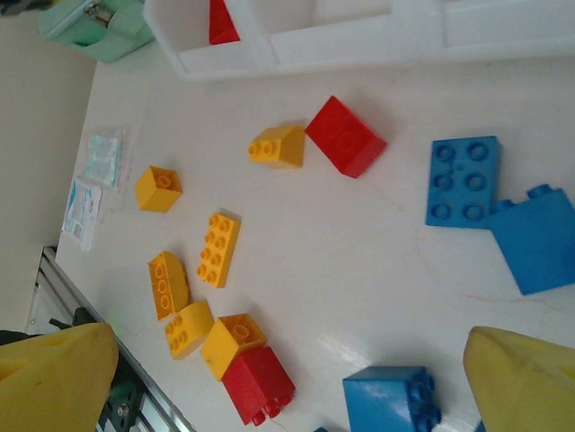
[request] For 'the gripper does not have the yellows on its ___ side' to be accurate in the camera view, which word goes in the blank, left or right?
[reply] right
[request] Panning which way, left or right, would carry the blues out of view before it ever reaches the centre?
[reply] left
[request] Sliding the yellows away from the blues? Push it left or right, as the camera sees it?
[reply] left
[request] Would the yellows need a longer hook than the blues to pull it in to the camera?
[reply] yes
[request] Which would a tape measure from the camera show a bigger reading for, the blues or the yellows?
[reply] the yellows
